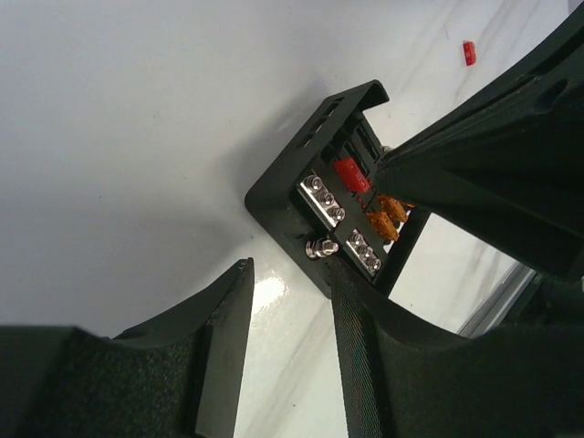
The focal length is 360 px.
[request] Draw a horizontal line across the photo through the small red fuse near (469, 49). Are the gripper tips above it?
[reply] No
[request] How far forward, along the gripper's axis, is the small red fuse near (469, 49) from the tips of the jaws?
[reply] 218 mm
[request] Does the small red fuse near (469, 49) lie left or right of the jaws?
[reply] Right
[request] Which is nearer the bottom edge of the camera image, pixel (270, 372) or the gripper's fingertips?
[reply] Pixel (270, 372)
